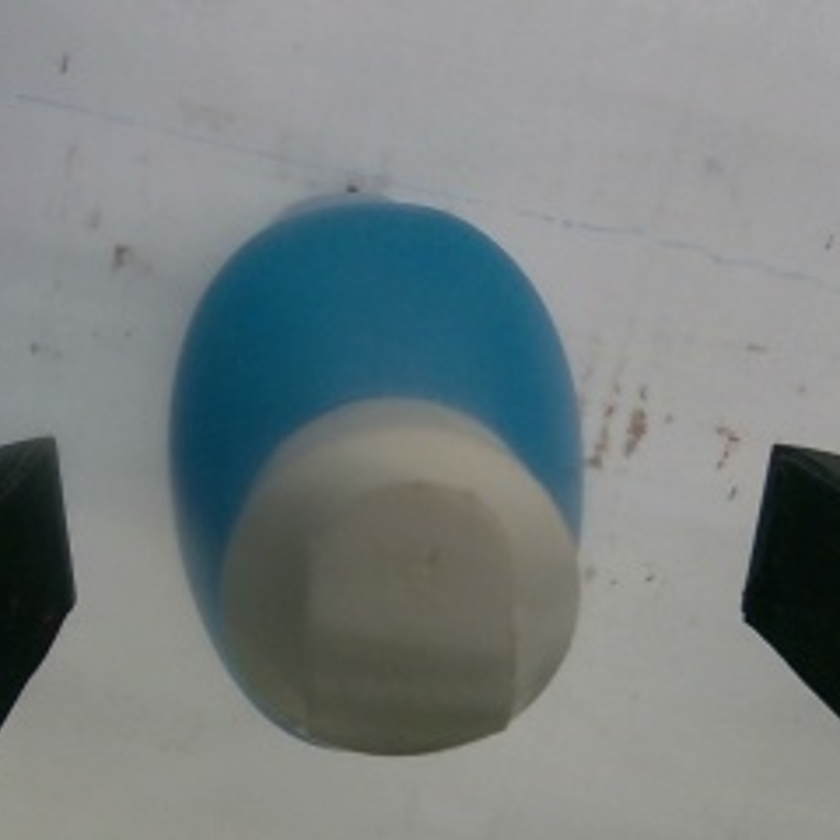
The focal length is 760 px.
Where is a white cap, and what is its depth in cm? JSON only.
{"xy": [397, 582], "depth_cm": 6.2}
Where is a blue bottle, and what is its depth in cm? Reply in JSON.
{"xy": [376, 435], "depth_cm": 7.0}
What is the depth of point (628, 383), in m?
0.263
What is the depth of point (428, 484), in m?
0.061
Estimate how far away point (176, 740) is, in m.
0.304
